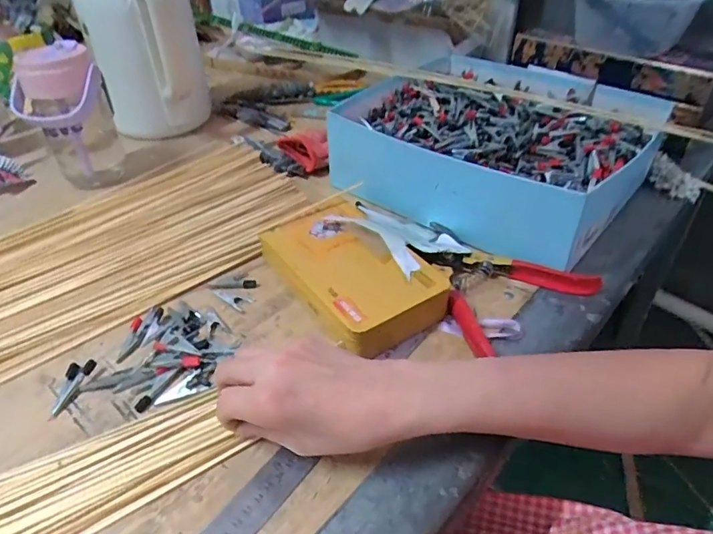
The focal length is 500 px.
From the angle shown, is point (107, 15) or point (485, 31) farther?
point (485, 31)

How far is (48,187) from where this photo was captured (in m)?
0.639

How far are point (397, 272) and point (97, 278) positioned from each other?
0.295 meters

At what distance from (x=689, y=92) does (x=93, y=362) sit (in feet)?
2.543

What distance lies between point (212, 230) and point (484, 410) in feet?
1.200

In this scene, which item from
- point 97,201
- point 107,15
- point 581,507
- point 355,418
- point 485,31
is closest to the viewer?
point 355,418

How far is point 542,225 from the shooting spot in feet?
1.565

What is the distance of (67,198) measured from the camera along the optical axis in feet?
2.039

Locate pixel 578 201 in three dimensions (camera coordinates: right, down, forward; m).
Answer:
(0.192, -0.057, 0.435)

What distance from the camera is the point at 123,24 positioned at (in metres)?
0.649

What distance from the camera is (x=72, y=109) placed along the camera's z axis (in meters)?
0.588

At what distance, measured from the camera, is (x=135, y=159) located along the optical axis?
2.226 ft

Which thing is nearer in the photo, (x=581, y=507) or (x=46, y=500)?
(x=46, y=500)

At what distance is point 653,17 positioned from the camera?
0.735m

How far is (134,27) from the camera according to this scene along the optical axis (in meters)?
0.647

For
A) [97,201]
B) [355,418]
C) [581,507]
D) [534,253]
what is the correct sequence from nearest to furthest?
[355,418] → [581,507] → [534,253] → [97,201]

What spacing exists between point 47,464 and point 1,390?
96mm

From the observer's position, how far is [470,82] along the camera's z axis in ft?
2.144

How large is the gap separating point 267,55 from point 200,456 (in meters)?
0.792

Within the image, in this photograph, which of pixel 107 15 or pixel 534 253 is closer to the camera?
pixel 534 253

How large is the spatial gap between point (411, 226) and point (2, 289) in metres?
0.406

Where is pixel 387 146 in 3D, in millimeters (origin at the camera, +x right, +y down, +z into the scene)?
(33, -128, 531)

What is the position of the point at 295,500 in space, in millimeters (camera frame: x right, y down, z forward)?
(-41, 155, 332)
